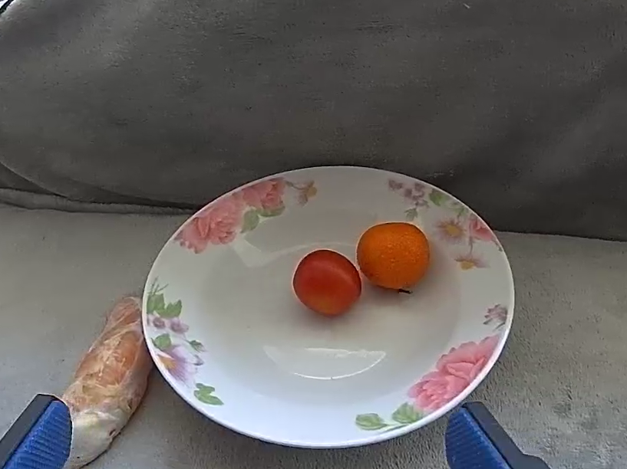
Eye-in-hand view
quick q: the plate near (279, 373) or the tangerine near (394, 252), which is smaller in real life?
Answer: The tangerine.
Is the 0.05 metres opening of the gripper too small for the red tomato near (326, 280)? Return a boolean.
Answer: False
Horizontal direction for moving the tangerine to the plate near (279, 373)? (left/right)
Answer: Left.
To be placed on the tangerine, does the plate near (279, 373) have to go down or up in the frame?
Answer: Up.
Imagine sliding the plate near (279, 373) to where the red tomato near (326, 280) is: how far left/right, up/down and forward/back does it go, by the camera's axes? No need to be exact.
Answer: Right 0.02 metres, up 0.04 metres and forward 0.01 metres.
